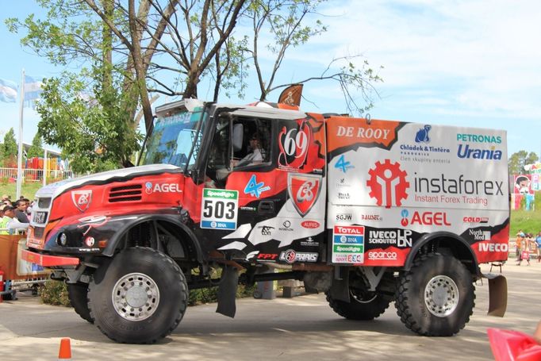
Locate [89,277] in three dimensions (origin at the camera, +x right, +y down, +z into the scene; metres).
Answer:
(-2.31, 1.24, 9.94)

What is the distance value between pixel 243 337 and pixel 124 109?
5.89 meters

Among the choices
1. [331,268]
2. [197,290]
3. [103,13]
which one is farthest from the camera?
[103,13]

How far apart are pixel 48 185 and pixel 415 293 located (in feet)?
17.3

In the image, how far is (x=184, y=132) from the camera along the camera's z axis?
10430 millimetres

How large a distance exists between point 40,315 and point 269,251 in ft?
14.4

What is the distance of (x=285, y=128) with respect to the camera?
10492 mm

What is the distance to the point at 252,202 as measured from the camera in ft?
33.5

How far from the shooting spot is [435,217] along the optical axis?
37.2ft

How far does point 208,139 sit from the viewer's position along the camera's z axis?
1000 cm

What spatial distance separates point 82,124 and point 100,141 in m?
0.47

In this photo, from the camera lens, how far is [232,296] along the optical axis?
1027cm

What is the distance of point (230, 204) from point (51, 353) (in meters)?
2.92

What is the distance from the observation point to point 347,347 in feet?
32.8

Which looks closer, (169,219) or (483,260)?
(169,219)

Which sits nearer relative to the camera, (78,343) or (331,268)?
(78,343)

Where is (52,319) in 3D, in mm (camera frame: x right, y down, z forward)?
(-3343, 2131, 11953)

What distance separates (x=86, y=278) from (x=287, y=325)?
3577 mm

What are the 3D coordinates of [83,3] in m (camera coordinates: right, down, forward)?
(-4.32, -4.09, 18.02)

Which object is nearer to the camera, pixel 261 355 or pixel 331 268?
pixel 261 355

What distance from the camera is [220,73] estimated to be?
62.7 feet

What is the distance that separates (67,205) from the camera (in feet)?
31.9

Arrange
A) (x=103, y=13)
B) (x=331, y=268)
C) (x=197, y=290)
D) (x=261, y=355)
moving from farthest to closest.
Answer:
(x=103, y=13) → (x=197, y=290) → (x=331, y=268) → (x=261, y=355)
